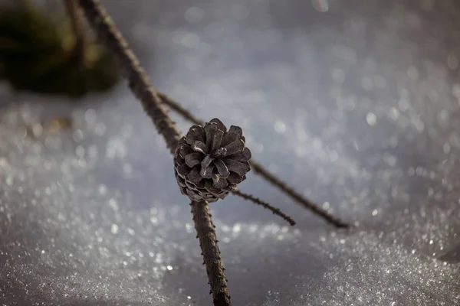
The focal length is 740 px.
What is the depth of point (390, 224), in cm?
43.1
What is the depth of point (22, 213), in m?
0.42
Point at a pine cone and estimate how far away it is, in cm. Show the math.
Position in the image: (211, 161)
Endpoints: (188, 197), (233, 125)
Span in the image = sqrt((233 - 188)**2 + (197 - 125)**2) = 85 px
Physical span ~ 3.9 cm
Depth = focal length * physical span / span in the image = 740 * 3.9 / 85 = 34.0 cm
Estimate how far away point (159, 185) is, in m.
0.48
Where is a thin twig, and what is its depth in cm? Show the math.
Position in the image: (264, 172)
Endpoints: (159, 94), (346, 227)
Span in the image = sqrt((346 - 159)**2 + (227 - 94)**2) = 229 px
Physical span ~ 13.0 cm
Depth = focal length * physical span / span in the image = 740 * 13.0 / 229 = 42.0 cm
